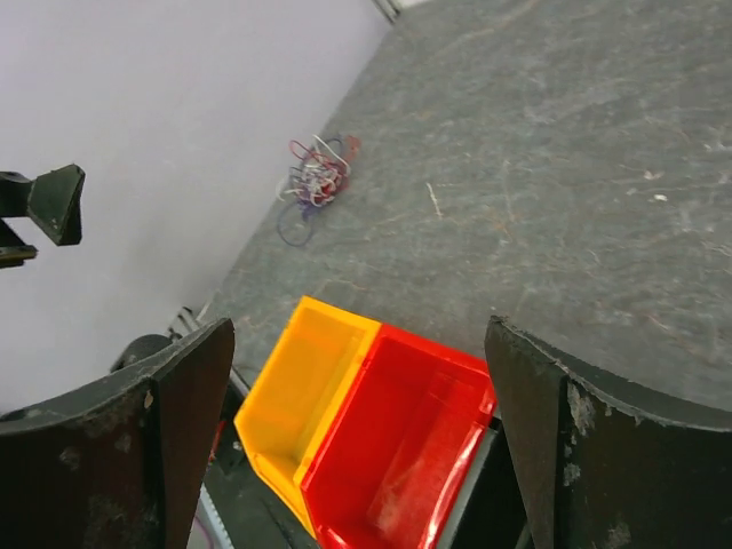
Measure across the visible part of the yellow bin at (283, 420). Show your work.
Physical size ≈ 17.7 cm
Edges: (270, 488), (328, 306)
Size in pixels = √((328 − 270)² + (488 − 306)²) = 191 px
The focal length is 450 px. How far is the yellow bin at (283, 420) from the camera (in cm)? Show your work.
Distance = focal length × physical size / size in pixels = 450 × 17.7 / 191 = 41.7 cm
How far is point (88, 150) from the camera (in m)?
0.700
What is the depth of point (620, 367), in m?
0.306
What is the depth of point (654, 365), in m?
0.293
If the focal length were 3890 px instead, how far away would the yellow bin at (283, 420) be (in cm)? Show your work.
Distance = focal length × physical size / size in pixels = 3890 × 17.7 / 191 = 360.5 cm
